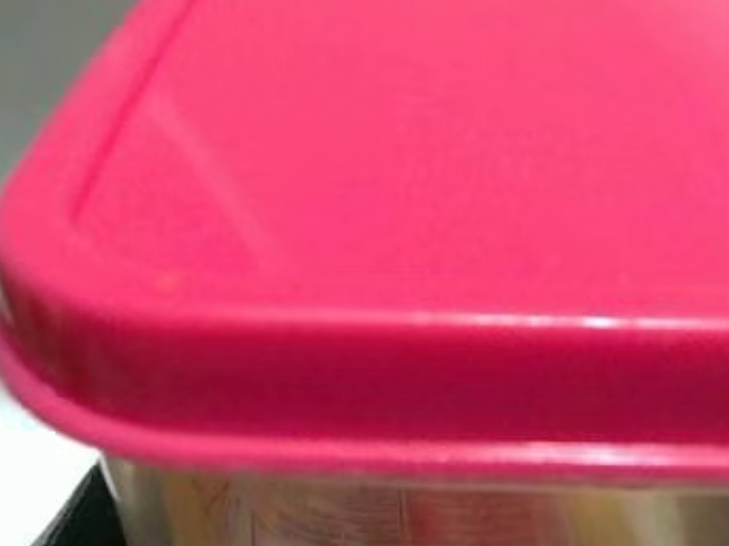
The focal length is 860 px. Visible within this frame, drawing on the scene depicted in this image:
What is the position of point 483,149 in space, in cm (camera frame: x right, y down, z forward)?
(0.8, -0.8, 5.9)

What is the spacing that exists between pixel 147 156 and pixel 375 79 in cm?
1.9

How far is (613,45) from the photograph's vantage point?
0.07 m

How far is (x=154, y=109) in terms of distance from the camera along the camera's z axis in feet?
0.20

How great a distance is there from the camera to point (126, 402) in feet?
0.17

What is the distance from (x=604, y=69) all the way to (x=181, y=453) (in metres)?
0.04

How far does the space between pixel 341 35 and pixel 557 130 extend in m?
0.02

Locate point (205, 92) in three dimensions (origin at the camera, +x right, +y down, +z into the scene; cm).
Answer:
(-1.1, -1.3, 6.3)

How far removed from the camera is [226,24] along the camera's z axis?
0.239 feet

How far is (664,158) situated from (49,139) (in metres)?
0.04

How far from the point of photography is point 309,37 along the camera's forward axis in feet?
0.24

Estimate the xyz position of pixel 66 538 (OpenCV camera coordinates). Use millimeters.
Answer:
(-23, 20, 65)

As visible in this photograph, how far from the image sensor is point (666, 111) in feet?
0.21

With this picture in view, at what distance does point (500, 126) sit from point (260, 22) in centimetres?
2.4

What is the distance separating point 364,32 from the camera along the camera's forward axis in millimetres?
73

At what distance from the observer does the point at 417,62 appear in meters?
0.07

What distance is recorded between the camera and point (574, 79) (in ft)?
0.22
